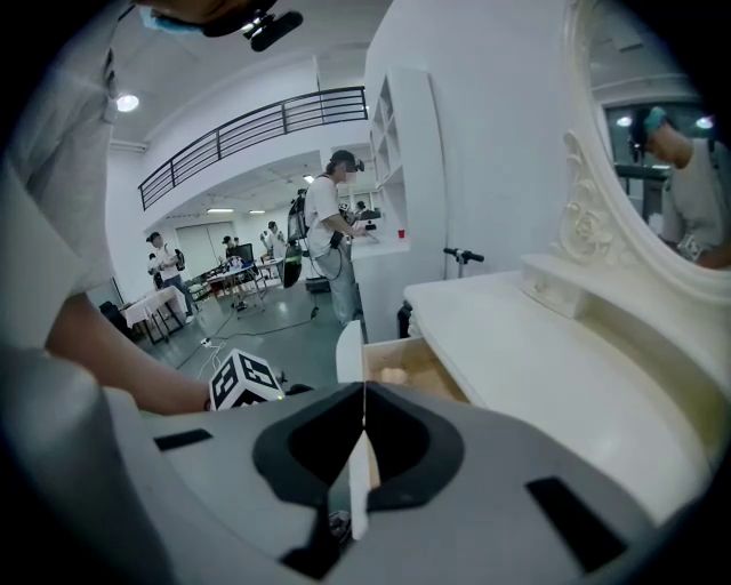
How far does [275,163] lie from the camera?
249.6cm

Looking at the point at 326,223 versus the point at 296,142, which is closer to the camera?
the point at 326,223

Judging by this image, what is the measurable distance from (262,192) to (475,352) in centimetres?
493.7

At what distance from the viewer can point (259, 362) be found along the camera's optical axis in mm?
207

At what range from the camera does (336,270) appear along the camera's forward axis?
132.1 centimetres

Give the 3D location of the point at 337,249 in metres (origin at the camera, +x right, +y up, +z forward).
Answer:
(-0.216, 0.340, 1.248)

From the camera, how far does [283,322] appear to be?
6.251 feet

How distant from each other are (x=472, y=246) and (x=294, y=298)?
240.4cm

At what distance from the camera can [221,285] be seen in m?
3.40

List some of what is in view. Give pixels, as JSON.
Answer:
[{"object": "railing", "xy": [252, 131]}]

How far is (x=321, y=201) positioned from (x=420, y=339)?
1.12 metres

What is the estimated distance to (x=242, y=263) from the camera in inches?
89.89

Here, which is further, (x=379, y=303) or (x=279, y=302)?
(x=279, y=302)

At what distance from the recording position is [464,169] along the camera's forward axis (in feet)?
2.16

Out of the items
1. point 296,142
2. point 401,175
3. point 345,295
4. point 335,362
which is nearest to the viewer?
point 401,175

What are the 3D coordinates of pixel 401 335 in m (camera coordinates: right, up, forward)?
(0.178, -0.204, 0.861)

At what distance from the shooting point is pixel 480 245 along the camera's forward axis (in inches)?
27.27

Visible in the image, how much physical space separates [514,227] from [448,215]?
486 mm
